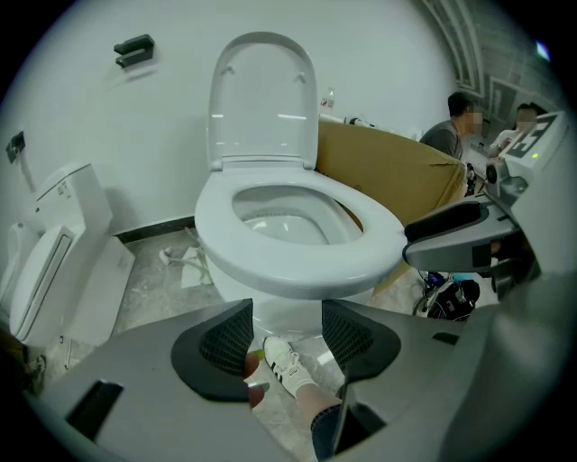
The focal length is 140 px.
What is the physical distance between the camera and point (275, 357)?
353 millimetres

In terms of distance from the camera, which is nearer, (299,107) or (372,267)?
(372,267)

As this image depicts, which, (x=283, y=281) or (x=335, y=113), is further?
(x=335, y=113)

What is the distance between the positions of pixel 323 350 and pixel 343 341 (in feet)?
1.745

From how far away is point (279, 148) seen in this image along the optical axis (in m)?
0.461

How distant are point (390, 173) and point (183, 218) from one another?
1044mm

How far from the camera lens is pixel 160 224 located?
0.688m

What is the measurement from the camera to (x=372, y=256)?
10.6 cm

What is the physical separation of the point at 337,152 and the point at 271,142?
239 millimetres

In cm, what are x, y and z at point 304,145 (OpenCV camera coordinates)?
(6.4, -33.7, 47.4)

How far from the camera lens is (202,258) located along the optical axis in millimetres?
621

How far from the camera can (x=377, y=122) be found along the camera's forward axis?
31.16 inches

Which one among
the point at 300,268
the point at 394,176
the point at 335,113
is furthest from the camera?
the point at 335,113

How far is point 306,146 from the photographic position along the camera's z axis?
1.547 feet

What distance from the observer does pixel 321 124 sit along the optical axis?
1.464 ft

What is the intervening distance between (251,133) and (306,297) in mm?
519

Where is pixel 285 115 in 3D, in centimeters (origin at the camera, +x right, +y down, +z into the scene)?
(-0.9, -42.5, 40.1)

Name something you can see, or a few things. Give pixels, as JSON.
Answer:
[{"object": "upright lid", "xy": [262, 98]}]
